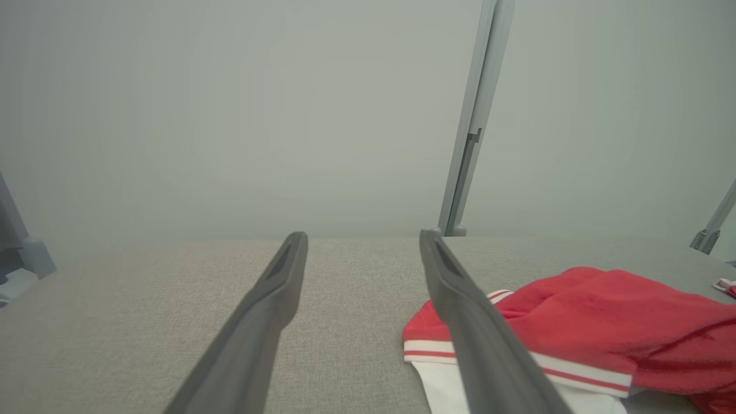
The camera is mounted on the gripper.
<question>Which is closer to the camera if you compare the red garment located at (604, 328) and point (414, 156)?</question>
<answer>In this photo, of the red garment located at (604, 328) and point (414, 156), the one closer to the camera is the red garment located at (604, 328).</answer>
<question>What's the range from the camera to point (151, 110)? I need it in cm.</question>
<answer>Point (151, 110) has a depth from the camera of 52.9 cm.</answer>
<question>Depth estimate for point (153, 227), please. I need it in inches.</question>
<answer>Point (153, 227) has a depth from the camera of 24.8 in.</answer>
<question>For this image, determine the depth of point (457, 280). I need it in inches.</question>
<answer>The range from the camera to point (457, 280) is 3.1 in.</answer>
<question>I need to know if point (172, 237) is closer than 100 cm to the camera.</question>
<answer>Yes.</answer>
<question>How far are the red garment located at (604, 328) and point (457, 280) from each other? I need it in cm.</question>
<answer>The actual distance between the red garment located at (604, 328) and point (457, 280) is close to 20.2 cm.</answer>
